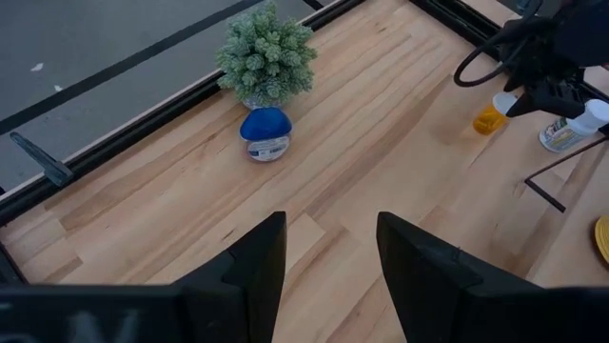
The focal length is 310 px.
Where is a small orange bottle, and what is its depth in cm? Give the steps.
Position in the image: (491, 119)
Opposite edges: (488, 107), (505, 121)
Size in pixels = √((505 - 488)² + (121 - 107)²) = 22 px
True size ≈ 3.7 cm
Distance = focal length · true size / size in pixels = 310 · 3.7 / 22 = 52.1 cm
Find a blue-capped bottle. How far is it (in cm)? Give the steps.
Position in the image: (265, 130)
Opposite edges: (240, 134), (289, 134)
Size in pixels = 289 - 240 = 49 px
True size ≈ 6.7 cm
Distance = focal length · true size / size in pixels = 310 · 6.7 / 49 = 42.4 cm
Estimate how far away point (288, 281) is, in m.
0.407
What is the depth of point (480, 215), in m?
0.485
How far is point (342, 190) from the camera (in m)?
0.474
